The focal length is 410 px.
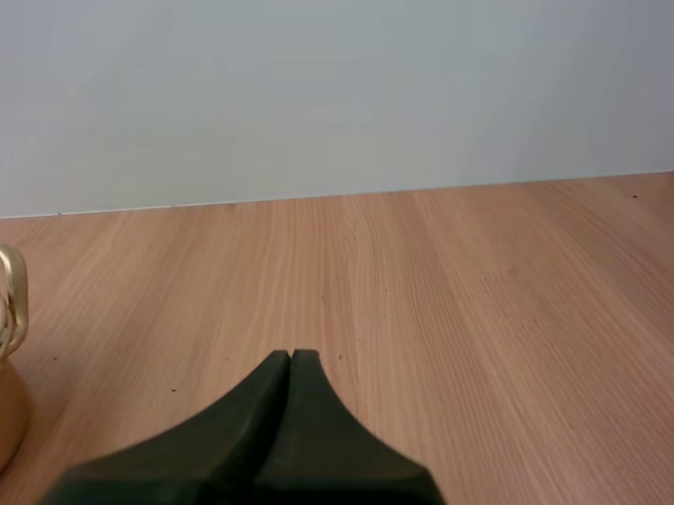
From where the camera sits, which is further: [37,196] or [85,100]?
[37,196]

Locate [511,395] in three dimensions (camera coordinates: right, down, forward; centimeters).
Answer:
(10.6, 8.6, 25.1)

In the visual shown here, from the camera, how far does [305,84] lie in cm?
41.6

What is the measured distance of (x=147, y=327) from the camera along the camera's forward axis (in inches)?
12.57

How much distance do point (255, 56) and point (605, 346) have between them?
390mm

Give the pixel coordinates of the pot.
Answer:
[8,412]

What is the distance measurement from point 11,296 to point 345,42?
345 millimetres

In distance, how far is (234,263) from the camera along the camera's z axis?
38.5 cm

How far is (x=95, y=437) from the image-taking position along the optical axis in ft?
0.80

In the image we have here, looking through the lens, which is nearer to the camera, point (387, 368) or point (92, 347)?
point (387, 368)

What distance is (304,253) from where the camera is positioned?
1.289 ft

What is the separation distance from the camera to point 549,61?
417mm

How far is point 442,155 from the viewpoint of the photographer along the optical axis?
46.7 centimetres

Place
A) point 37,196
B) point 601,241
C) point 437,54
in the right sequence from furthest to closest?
point 37,196
point 437,54
point 601,241

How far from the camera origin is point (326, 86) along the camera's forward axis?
419 millimetres

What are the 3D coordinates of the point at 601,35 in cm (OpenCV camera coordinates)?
(26.4, -22.3, 40.6)

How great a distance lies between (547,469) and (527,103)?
1.220 feet

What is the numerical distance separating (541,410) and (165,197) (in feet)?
1.43
